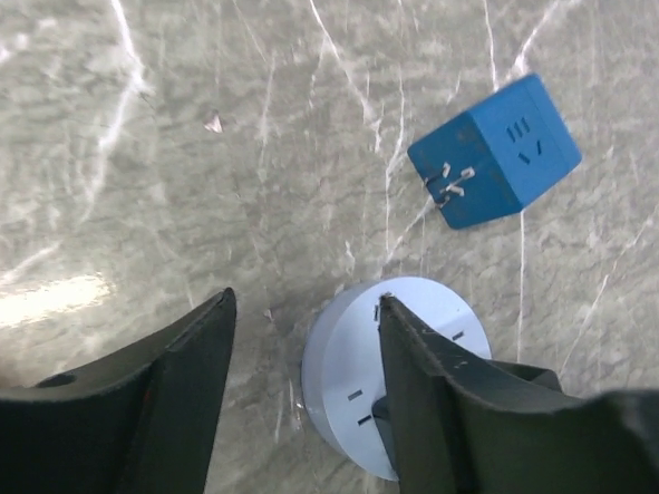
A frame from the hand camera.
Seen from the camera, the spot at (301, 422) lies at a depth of 22.2 centimeters.
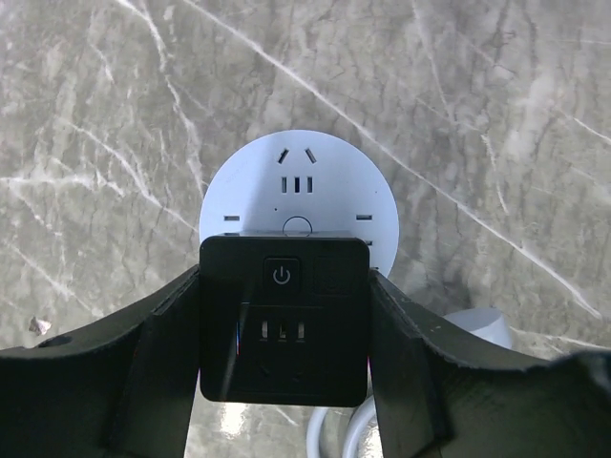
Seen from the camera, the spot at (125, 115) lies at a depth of 22.0 centimeters.
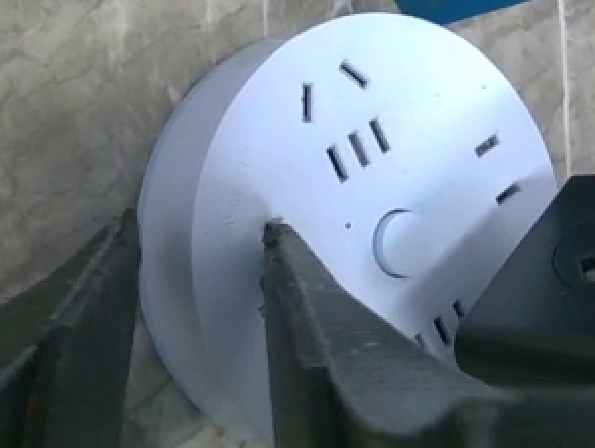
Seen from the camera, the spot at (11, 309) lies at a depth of 9.7 centimeters.
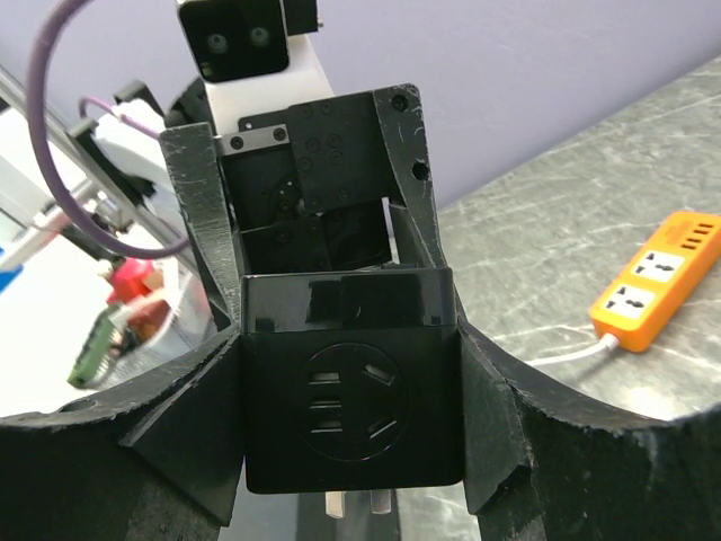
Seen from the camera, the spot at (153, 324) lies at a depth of 81.4 centimeters.
